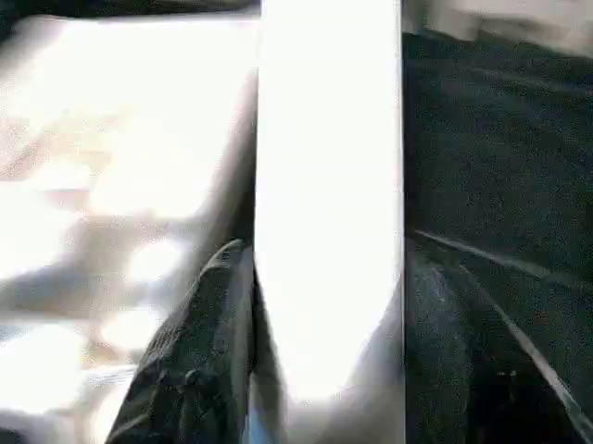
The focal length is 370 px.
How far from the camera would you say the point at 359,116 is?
9.7 cm

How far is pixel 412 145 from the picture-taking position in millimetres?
389

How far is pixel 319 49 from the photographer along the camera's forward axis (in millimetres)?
100

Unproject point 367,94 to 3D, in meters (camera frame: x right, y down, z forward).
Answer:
(0.019, -0.035, 0.098)

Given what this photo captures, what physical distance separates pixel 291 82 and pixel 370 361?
0.074m

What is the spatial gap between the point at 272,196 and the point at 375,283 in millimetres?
34

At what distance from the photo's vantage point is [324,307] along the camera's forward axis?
0.090m

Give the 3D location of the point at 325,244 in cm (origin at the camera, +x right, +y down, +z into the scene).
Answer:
(0.7, 0.5, 9.2)

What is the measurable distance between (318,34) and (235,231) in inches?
8.10

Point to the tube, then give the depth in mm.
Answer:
(329, 184), 94 mm

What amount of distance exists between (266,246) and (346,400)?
0.136 feet

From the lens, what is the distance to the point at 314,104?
9.7 cm

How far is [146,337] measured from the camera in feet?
0.755

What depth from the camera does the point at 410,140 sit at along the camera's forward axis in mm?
397

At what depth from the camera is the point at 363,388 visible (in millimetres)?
86
